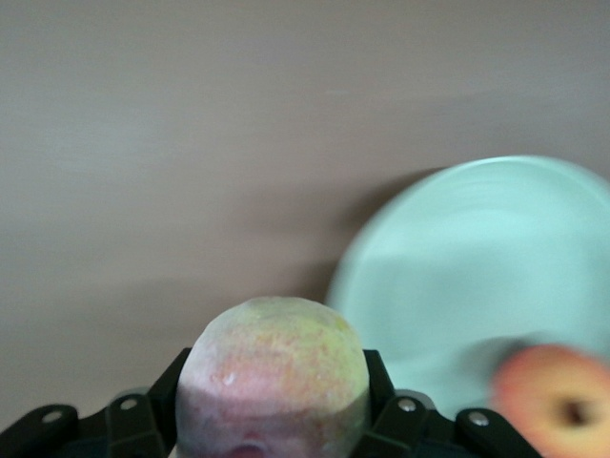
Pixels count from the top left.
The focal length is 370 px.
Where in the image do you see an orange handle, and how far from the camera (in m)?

I don't see the orange handle anywhere in the frame.

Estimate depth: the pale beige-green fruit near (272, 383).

0.101 m

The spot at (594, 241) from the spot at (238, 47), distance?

0.283 m

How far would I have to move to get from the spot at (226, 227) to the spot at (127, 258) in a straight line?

0.071 m

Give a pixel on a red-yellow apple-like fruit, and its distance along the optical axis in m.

(555, 409), 0.239 m

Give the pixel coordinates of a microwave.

I can't tell, because I don't see any microwave.

